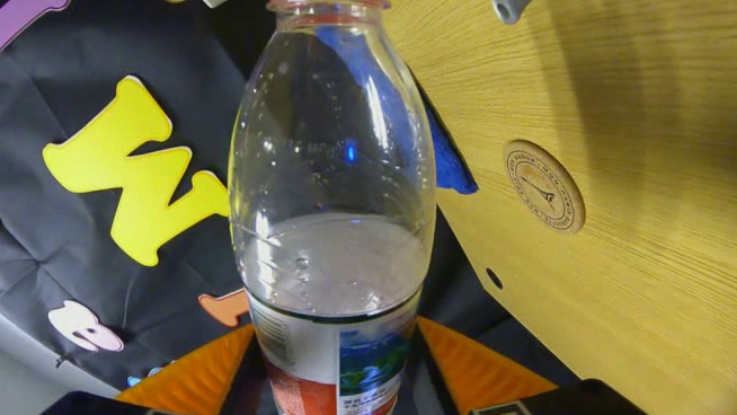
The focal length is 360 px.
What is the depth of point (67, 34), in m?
0.50
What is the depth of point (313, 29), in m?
0.08
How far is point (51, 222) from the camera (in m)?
0.61
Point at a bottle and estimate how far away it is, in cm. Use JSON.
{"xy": [333, 157], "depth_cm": 8.2}
